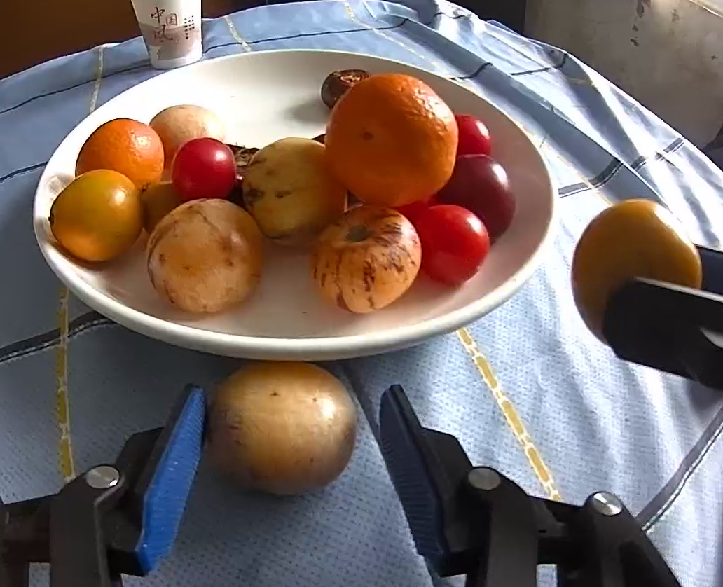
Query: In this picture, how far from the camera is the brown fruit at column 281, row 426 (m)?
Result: Approximately 0.109 meters.
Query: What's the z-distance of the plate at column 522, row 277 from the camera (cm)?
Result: Approximately 14.3 centimeters.
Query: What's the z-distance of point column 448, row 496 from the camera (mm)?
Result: Approximately 79 millimeters.
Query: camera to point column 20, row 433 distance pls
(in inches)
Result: Approximately 4.7 inches.
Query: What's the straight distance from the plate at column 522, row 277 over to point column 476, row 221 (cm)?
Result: Approximately 3.0 centimeters.
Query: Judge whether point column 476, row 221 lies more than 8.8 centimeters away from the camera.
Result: Yes.
